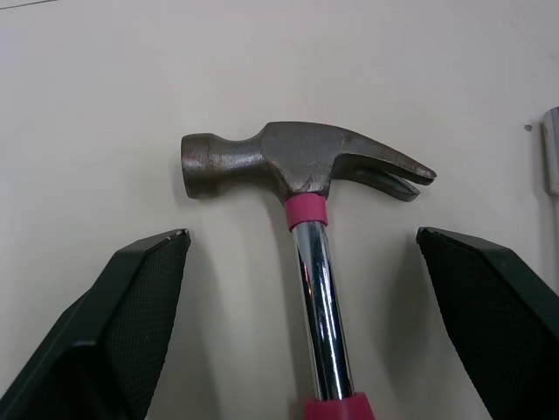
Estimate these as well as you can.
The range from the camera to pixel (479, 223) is 11.0 centimetres.
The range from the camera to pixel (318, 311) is 8.6 centimetres.
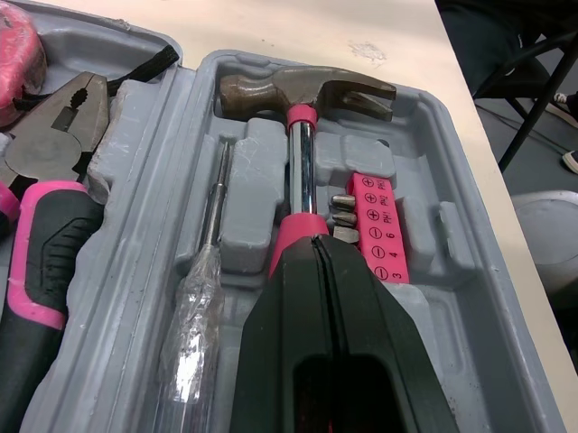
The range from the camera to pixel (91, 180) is 11.9 centimetres.
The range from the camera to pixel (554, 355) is 12.3 centimetres.
